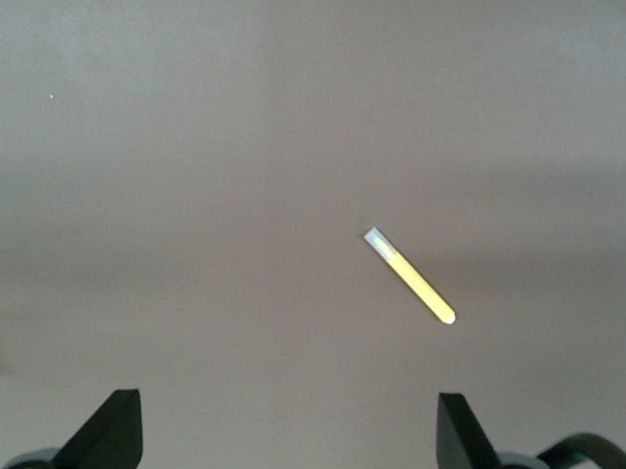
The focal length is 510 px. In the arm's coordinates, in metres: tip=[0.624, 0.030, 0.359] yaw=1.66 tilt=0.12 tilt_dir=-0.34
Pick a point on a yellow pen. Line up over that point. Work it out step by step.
Yellow pen: pixel (412, 277)
Going straight down, the gripper lands at: (330, 200)
Gap right in the picture: about 0.084 m
Gap up in the picture: about -0.080 m
Picture right, in the arm's axes = (cos(yaw), sin(yaw)) = (cos(1.66), sin(1.66)) = (-0.089, 0.996)
Picture up, in the arm's axes = (-sin(yaw), cos(yaw)) = (-0.996, -0.089)
Move = gap right * picture right + gap up * picture up = 0.084 * (-0.089, 0.996) + (-0.080) * (-0.996, -0.089) = (0.072, 0.091) m
Goal = tip + move = (0.624, 0.030) + (0.072, 0.091) = (0.696, 0.121) m
Distance to move = sqrt(0.072^2 + 0.091^2) = 0.116 m
Lined up before moving (within 0.02 m)? 0.116 >= 0.02, so no
